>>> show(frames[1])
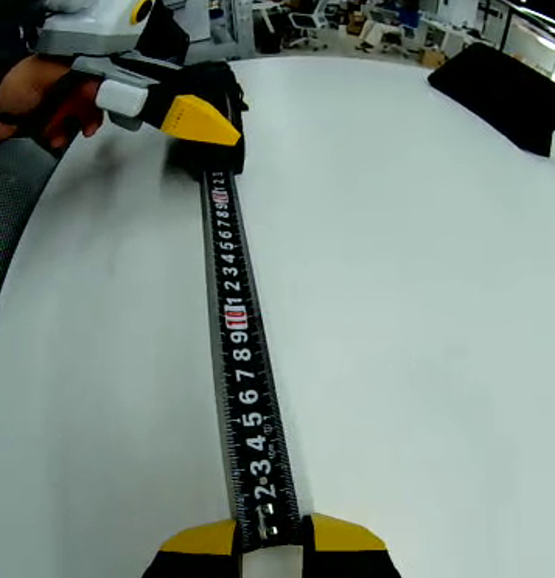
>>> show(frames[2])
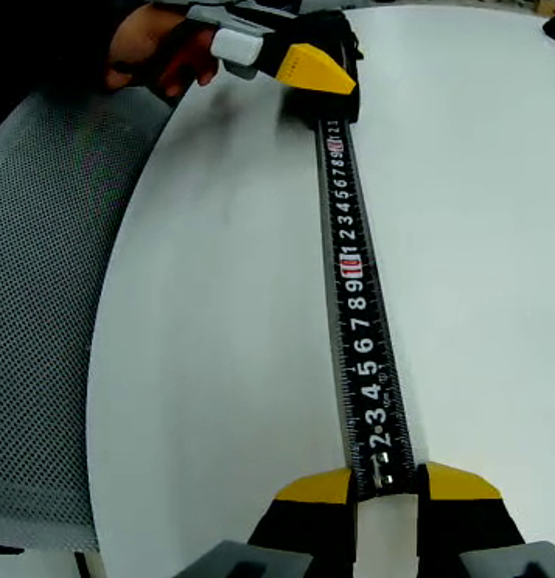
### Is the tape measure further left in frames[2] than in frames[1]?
no

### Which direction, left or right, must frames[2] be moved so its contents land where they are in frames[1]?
left

